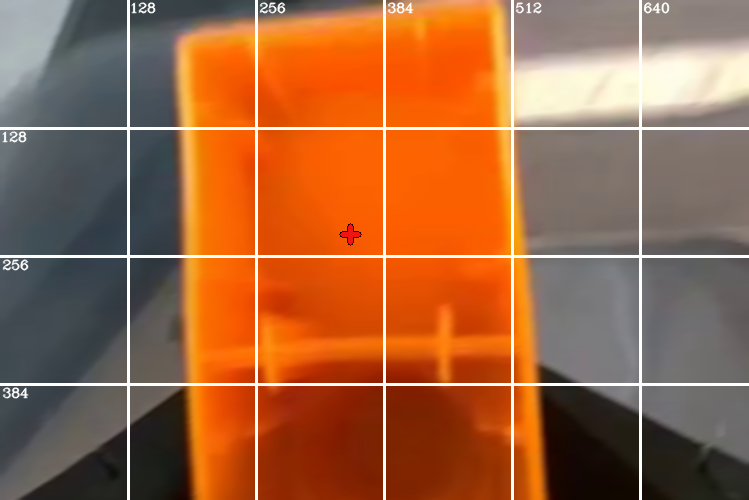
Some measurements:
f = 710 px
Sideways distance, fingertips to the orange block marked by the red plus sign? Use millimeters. 4 millimeters left.
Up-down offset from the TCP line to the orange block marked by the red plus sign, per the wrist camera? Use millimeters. 28 millimeters up.
